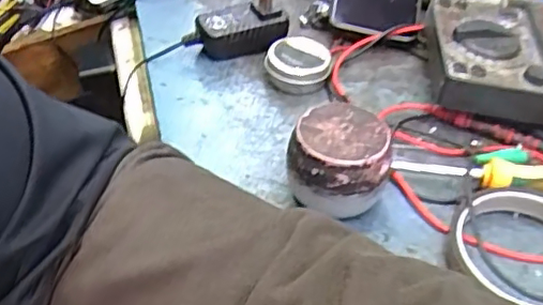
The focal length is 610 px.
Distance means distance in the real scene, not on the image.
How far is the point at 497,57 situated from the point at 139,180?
0.28 meters

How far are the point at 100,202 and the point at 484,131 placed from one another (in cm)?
28.8

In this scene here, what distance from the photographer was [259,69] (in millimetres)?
496

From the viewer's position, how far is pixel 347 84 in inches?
19.37

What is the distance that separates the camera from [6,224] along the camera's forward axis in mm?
265

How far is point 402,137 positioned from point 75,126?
0.24 meters

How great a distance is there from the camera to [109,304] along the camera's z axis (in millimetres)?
265

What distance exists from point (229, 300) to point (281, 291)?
0.94 inches

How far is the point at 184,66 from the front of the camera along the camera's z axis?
1.650 ft

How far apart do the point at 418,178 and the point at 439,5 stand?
0.519 feet

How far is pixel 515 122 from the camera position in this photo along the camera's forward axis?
437mm

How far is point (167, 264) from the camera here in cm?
25.7

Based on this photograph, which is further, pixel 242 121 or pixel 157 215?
pixel 242 121

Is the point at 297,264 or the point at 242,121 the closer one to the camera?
the point at 297,264

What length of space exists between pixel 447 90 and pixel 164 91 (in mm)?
213

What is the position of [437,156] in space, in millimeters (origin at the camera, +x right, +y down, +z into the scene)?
(115, 3, 425)

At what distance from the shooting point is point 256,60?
0.51 m

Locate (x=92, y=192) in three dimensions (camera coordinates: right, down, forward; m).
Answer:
(-0.081, 0.018, 0.280)

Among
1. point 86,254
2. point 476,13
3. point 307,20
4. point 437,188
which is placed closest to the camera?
point 86,254

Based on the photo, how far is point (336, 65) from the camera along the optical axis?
51.1cm

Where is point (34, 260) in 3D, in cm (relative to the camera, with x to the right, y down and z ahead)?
(-10.5, 4.8, 27.4)

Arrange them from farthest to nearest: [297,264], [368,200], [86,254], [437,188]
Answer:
1. [437,188]
2. [368,200]
3. [86,254]
4. [297,264]

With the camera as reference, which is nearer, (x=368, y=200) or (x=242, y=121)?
(x=368, y=200)
